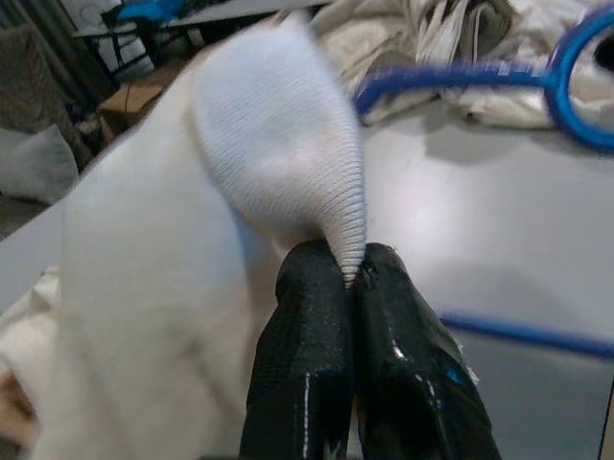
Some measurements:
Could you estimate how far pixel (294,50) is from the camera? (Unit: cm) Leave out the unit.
9.7
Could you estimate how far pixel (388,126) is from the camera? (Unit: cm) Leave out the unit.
51.0
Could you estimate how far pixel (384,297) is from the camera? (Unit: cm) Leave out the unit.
6.7
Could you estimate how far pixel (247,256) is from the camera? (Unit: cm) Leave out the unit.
10.3
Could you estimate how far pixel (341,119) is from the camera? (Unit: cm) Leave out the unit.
8.7
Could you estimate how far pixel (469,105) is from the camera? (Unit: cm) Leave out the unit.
45.6
